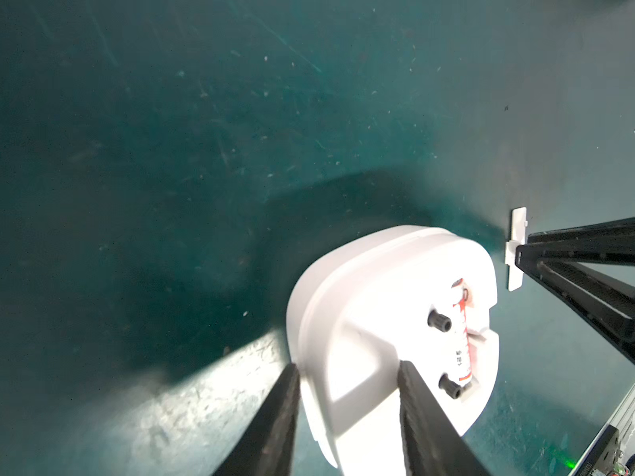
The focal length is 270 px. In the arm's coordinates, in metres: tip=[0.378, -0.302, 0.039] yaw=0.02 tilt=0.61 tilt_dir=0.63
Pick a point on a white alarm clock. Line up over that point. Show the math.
White alarm clock: at (367, 288)
Where the gripper would land: (349, 381)
Offset right in the image ≈ 0.002 m
Offset up in the image ≈ 0.034 m
Image right, in the arm's axes = (cos(yaw), sin(yaw)) = (cos(0.02), sin(0.02)) = (1.000, 0.020)
Image up, in the arm's axes = (-sin(yaw), cos(yaw)) = (-0.020, 1.000)
Move = offset right * image right + offset up * image up = 0.002 * (1.000, 0.020) + 0.034 * (-0.020, 1.000) = (0.001, 0.034) m
Target = tip + move = (0.378, -0.302) + (0.001, 0.034) = (0.379, -0.268) m
Distance to move = sqrt(0.001^2 + 0.034^2) = 0.034 m
Lined up to begin with (within 0.02 m)? 0.034 >= 0.02, so no
